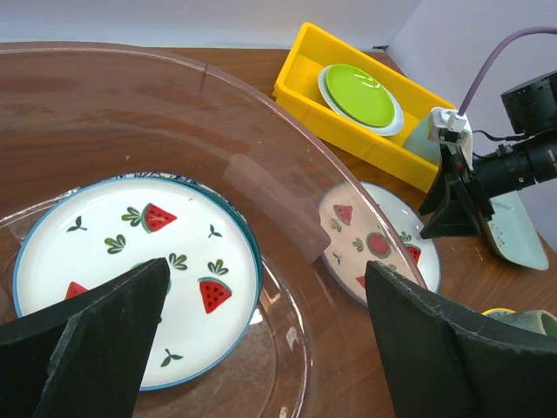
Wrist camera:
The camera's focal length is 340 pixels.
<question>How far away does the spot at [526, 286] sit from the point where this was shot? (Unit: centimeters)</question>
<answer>59.1 centimeters.</answer>
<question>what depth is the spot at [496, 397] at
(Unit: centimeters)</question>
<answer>Around 6.1 centimeters.</answer>
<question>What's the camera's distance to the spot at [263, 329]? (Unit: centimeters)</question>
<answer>36.7 centimeters.</answer>
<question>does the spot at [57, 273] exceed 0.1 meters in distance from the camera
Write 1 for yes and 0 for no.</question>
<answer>1</answer>
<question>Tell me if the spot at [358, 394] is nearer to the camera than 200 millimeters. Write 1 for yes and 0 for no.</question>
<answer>0</answer>
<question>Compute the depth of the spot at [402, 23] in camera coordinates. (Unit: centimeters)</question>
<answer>Roughly 87.8 centimeters.</answer>
